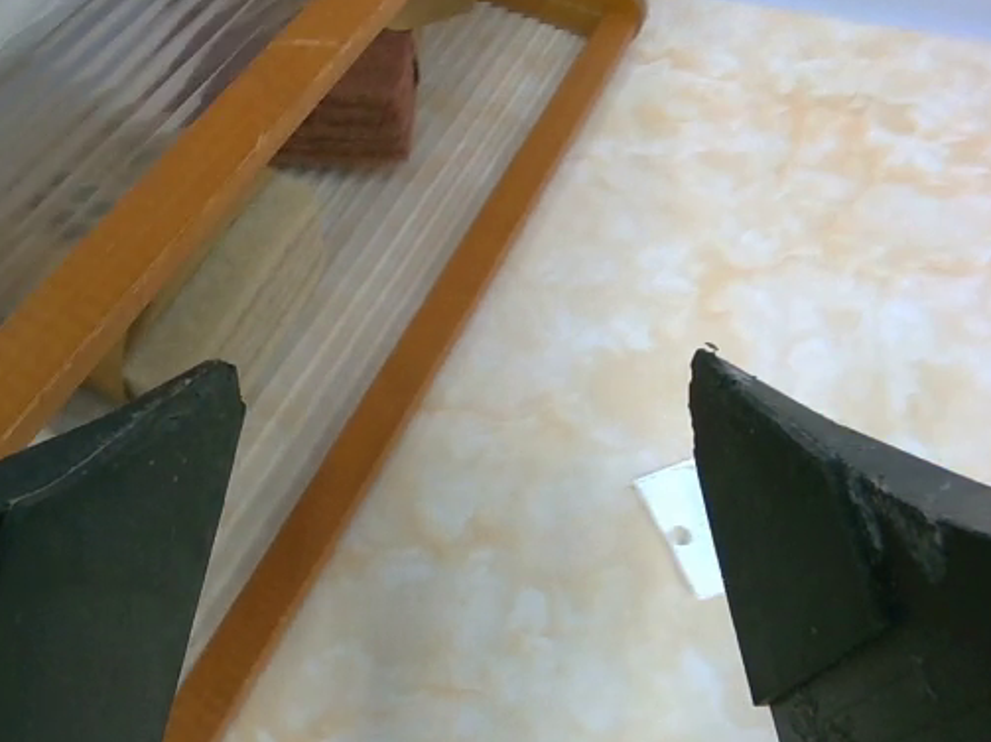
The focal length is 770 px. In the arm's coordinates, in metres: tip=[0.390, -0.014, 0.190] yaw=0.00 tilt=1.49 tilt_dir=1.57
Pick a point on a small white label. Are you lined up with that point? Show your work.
Small white label: at (670, 493)
Where the gripper would land if lowered straight down: (441, 593)
Offset right in the picture ≈ 0.093 m
Offset up in the picture ≈ 0.040 m
Picture right, in the arm's axes = (cos(yaw), sin(yaw)) = (cos(0.00), sin(0.00)) = (1.000, 0.000)
Picture up, in the arm's axes = (-sin(yaw), cos(yaw)) = (0.000, 1.000)
Move = offset right × picture right + offset up × picture up = 0.093 × (1.000, 0.000) + 0.040 × (0.000, 1.000) = (0.093, 0.040) m
New position = tip + move = (0.390, -0.014) + (0.093, 0.040) = (0.483, 0.026) m
Distance to move = √(0.093² + 0.040²) = 0.101 m
Lined up (within 0.02 m)? 0.101 ≥ 0.02, so no
